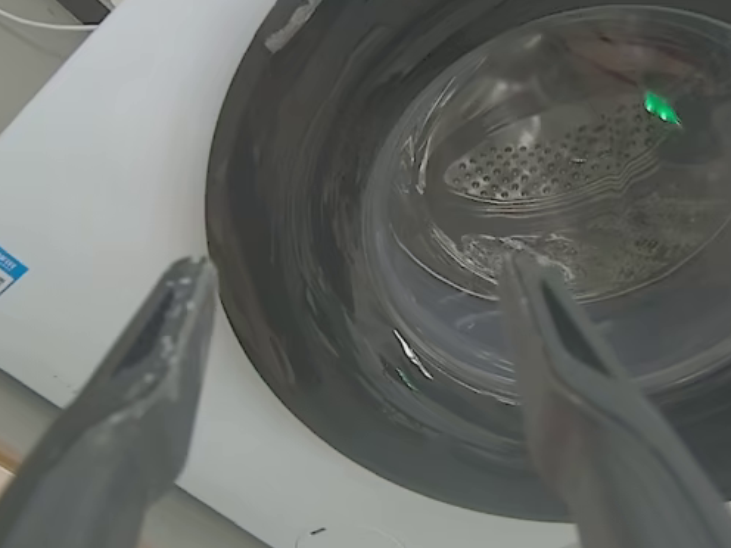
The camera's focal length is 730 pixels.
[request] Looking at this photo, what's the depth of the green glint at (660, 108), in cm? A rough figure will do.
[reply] about 47 centimetres
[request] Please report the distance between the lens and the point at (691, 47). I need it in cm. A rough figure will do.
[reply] about 42 centimetres
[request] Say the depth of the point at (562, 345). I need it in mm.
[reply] about 86 millimetres
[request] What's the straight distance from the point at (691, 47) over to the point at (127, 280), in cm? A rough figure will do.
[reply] about 42 centimetres
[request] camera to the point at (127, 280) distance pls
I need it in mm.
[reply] about 554 millimetres
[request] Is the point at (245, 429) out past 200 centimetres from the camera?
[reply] no
